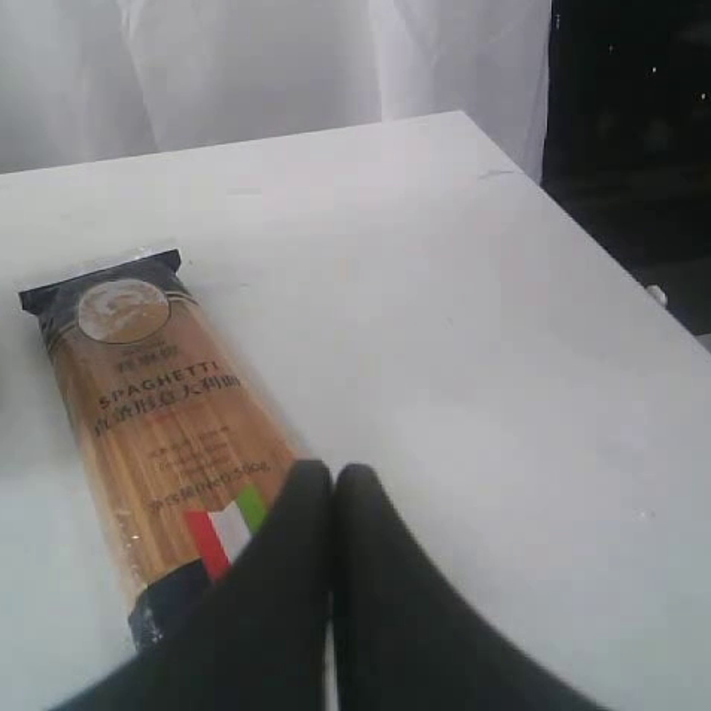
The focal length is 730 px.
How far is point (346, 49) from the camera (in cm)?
78.1
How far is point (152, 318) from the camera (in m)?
0.41
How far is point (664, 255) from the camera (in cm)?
195.1
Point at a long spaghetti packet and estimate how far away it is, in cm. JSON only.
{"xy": [187, 453], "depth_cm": 32.4}
